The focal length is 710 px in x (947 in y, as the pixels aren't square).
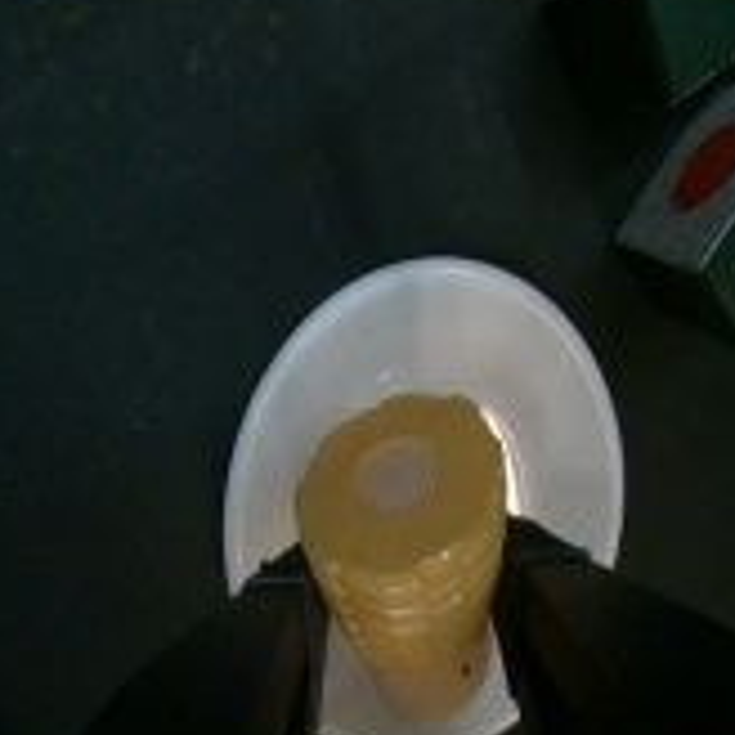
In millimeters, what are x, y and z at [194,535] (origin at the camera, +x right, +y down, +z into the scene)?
(-45, 33, 183)

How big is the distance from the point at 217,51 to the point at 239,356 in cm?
5.3

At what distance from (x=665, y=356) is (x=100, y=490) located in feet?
0.501

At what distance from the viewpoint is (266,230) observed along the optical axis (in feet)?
0.566

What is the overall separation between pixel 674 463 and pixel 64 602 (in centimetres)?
17.1

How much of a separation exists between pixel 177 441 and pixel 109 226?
1.66 inches

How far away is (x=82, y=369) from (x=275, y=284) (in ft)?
0.163

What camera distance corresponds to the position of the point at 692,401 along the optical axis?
0.196m

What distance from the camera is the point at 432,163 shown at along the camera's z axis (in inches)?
6.85

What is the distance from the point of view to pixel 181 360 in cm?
17.6

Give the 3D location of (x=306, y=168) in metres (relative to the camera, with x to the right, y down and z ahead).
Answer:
(-0.014, -0.035, 0.171)

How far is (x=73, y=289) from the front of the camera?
0.558 ft

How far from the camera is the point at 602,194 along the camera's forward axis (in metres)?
0.180

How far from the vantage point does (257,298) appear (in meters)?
0.175

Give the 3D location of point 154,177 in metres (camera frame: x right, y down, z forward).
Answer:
(-0.049, -0.033, 0.167)

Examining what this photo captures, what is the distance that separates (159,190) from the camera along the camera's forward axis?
0.168 meters

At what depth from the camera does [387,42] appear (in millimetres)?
167

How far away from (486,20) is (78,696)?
0.552 feet
